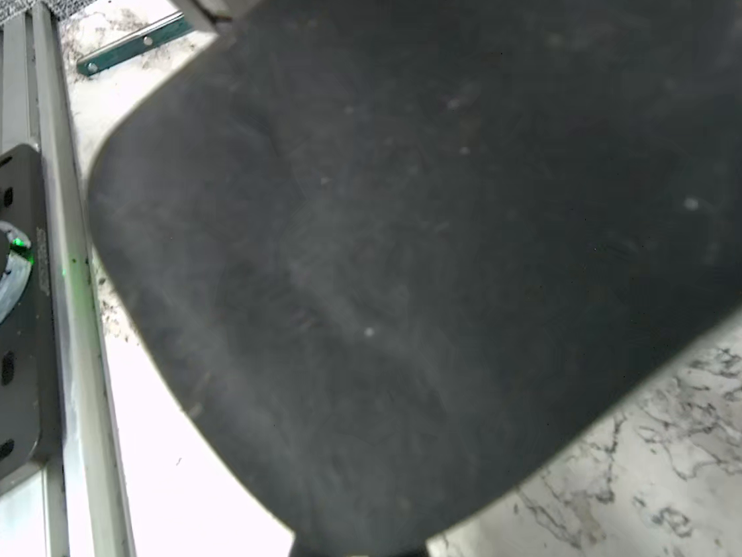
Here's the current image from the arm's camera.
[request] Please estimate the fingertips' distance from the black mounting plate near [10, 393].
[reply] 18.0 cm in a straight line.
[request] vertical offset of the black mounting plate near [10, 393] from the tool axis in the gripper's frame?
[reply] Go 5.9 cm down.
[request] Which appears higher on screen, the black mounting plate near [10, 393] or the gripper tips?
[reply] The black mounting plate near [10, 393] is higher in the image.
